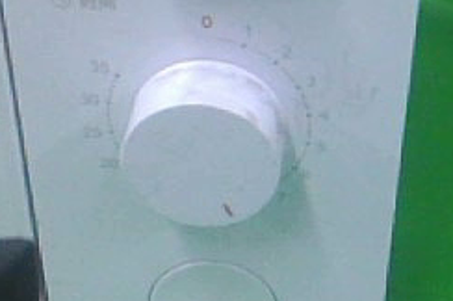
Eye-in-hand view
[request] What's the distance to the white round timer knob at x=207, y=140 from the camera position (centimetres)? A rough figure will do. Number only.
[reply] 20
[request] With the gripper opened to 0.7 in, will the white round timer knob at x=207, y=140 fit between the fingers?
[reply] no
